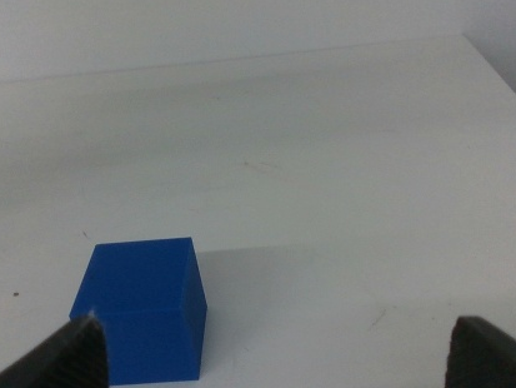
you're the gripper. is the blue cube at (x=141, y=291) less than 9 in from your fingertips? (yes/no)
yes
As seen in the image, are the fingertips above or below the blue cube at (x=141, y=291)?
below
